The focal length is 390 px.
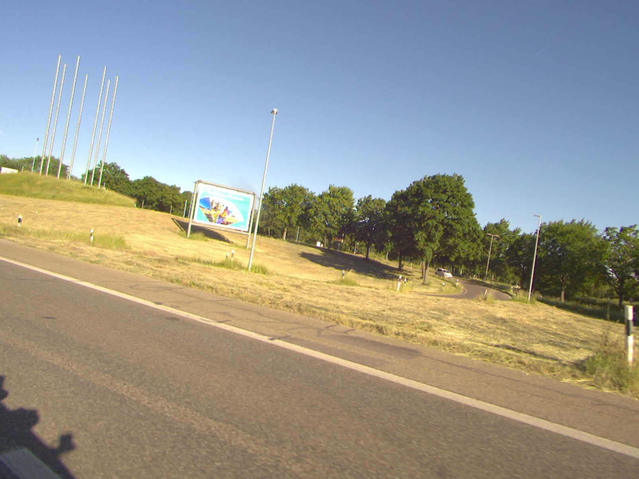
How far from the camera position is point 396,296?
22.9 m

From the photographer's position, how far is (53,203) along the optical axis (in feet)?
170

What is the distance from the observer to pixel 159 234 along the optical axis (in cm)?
5072

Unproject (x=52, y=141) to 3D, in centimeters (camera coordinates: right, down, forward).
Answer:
(-4368, -1547, 6762)

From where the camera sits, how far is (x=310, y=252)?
79838mm

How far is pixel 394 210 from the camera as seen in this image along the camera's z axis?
169 feet

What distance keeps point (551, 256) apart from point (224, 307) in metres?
65.6

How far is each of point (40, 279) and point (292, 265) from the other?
43.4 meters

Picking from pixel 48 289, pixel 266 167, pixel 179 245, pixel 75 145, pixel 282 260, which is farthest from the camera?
pixel 75 145

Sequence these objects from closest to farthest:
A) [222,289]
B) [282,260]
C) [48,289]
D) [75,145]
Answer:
[48,289] → [222,289] → [282,260] → [75,145]

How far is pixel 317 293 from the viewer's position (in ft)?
57.1

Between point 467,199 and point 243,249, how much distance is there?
31.3m

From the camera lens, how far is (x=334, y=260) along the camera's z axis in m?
73.9

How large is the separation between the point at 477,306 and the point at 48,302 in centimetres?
2516

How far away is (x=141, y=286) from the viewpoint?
10.0 metres

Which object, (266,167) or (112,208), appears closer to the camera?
(266,167)

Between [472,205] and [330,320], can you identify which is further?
[472,205]

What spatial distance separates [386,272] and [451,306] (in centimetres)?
4483

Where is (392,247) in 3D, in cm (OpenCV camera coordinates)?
(935, 95, 4977)

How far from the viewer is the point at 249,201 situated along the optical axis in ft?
190

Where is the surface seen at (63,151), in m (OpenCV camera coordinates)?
(-39.33, -13.04, 63.26)

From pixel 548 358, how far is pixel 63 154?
72494mm

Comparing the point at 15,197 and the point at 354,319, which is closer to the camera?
the point at 354,319
